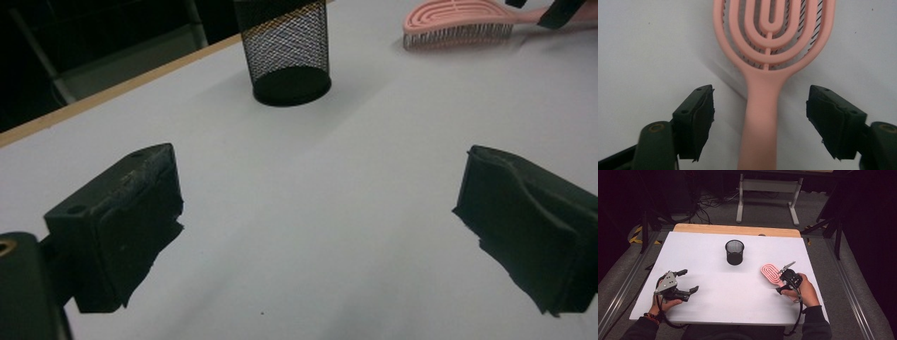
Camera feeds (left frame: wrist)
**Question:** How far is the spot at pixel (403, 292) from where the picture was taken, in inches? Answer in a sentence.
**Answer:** The depth of the spot at pixel (403, 292) is 5.7 inches.

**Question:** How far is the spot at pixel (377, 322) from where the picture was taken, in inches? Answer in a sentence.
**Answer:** The depth of the spot at pixel (377, 322) is 5.4 inches.

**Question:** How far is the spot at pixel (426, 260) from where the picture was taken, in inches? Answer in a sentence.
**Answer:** The depth of the spot at pixel (426, 260) is 6.2 inches.

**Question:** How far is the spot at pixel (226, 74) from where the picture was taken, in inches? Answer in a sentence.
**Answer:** The depth of the spot at pixel (226, 74) is 15.1 inches.

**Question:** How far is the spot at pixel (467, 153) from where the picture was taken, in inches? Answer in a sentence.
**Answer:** The depth of the spot at pixel (467, 153) is 8.5 inches.

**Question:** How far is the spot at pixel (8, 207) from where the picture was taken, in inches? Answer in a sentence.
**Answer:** The depth of the spot at pixel (8, 207) is 9.0 inches.

